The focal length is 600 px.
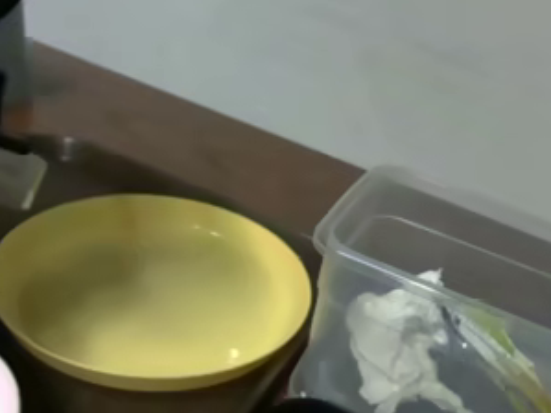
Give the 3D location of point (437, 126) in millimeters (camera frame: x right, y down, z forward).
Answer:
(163, -81, 589)

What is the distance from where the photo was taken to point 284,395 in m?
0.328

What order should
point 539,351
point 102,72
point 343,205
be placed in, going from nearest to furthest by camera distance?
point 539,351 → point 343,205 → point 102,72

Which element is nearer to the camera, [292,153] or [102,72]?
[292,153]

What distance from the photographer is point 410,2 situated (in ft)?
1.858

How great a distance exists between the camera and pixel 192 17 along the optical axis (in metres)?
0.680

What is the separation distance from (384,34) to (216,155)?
0.202 m

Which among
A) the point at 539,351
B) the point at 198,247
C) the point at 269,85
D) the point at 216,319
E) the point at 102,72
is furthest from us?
the point at 102,72

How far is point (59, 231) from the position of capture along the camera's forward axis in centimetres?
41.4

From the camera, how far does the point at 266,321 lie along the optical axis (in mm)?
373

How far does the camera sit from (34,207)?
0.454 m

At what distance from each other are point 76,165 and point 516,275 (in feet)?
1.164

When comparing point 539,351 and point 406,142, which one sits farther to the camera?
point 406,142

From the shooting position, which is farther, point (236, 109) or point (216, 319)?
point (236, 109)

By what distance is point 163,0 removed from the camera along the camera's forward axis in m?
0.690

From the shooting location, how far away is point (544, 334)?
259 mm

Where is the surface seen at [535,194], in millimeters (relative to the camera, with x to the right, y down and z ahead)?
(258, -13, 564)

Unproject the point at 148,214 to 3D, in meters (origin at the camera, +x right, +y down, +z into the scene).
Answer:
(-0.088, 0.007, 0.449)

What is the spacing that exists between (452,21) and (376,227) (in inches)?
11.06

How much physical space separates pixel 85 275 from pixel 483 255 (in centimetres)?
25.1

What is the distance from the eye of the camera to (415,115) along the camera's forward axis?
1.960 ft

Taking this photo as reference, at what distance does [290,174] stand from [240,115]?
129mm

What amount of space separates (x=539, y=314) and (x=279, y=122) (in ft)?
1.251
